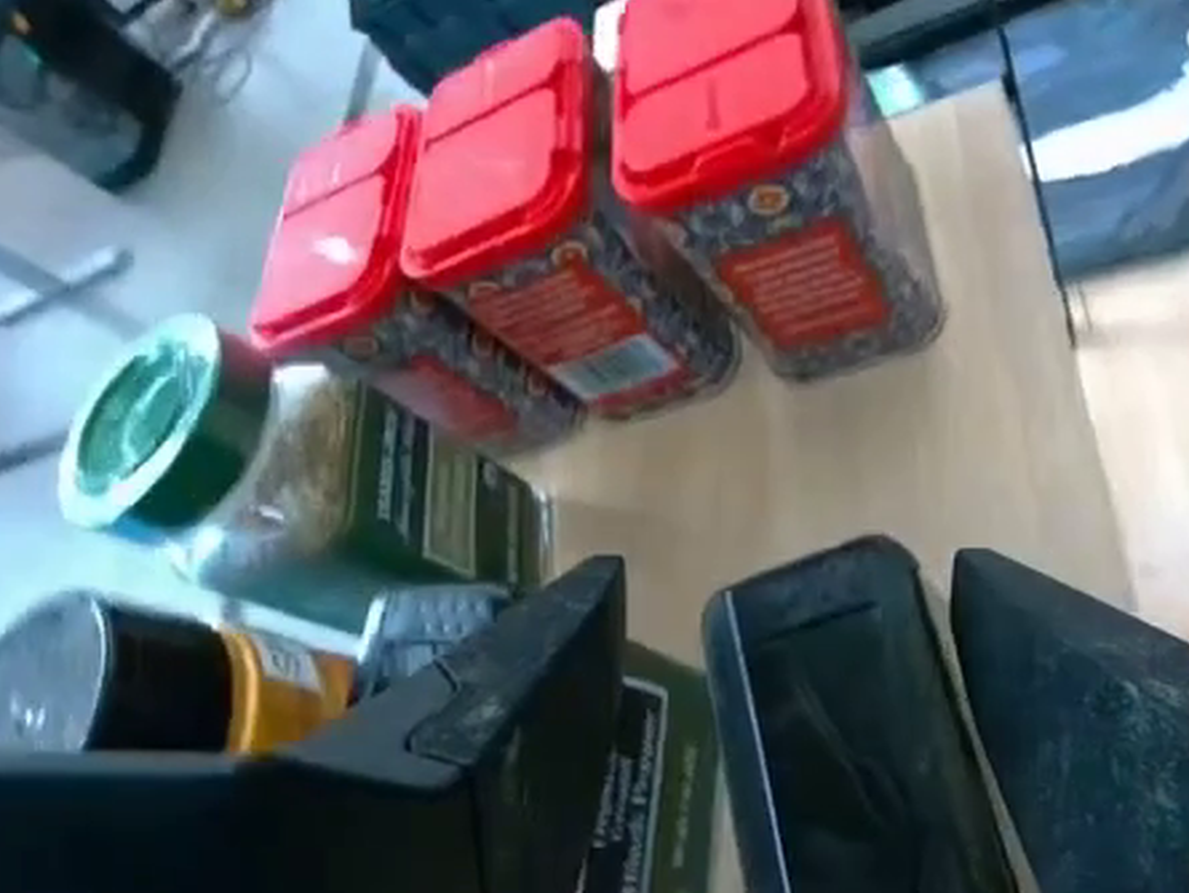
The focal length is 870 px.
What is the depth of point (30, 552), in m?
1.888
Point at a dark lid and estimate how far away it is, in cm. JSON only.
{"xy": [110, 677], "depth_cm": 13.2}
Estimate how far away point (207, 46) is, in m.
3.093
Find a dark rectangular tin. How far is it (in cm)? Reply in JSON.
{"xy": [845, 725], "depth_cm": 10.2}
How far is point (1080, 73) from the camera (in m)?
0.401
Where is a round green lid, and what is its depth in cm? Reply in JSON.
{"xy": [175, 445], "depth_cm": 15.4}
